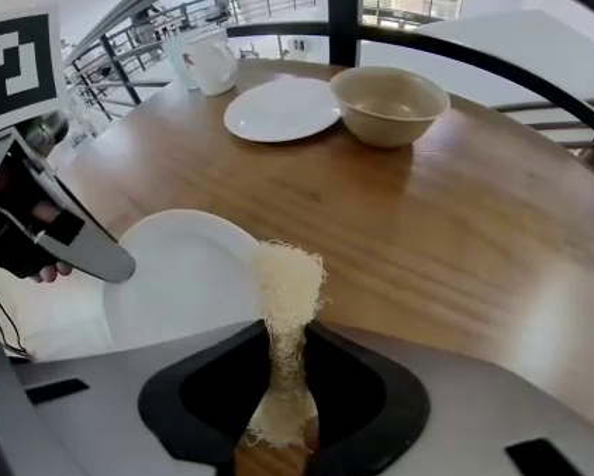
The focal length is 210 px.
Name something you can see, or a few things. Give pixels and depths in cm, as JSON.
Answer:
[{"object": "round white plate", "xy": [178, 269], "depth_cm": 15.3}]

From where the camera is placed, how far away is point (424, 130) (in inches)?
6.36

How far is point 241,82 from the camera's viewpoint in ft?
1.02

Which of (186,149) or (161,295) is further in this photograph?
(186,149)

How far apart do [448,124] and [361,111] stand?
14.7 centimetres

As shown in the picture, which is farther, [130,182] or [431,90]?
[130,182]

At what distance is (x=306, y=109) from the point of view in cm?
23.5

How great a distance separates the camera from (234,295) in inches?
5.52

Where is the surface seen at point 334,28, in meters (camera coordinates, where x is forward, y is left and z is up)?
(0.299, -0.074, 0.396)

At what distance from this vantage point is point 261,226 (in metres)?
0.17

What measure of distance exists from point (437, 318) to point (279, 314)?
10.2 cm

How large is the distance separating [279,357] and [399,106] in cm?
26.2

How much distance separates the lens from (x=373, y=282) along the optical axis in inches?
5.47

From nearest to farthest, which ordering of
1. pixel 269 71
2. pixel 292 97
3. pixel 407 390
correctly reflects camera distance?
1. pixel 407 390
2. pixel 292 97
3. pixel 269 71

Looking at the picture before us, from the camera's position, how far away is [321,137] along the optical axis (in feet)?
0.70

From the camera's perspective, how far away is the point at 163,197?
197mm

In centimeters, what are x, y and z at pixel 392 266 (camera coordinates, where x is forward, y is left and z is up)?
(14.2, -6.6, -2.1)

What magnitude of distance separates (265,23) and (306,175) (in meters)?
0.46
